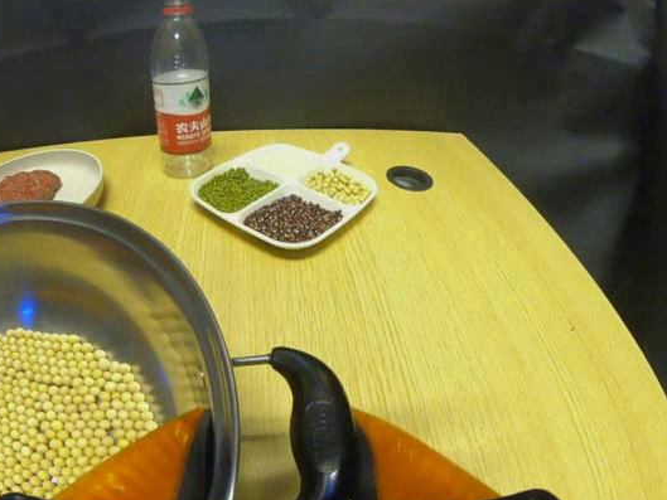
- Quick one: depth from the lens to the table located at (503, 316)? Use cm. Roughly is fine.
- about 31 centimetres
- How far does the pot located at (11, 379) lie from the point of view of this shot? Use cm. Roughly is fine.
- about 16 centimetres
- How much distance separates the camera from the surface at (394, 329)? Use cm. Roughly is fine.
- about 29 centimetres
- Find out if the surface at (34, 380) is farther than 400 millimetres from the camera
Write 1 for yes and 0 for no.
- 0
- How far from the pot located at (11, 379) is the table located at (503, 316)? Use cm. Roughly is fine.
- about 35 centimetres
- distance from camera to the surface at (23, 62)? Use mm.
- about 369 millimetres
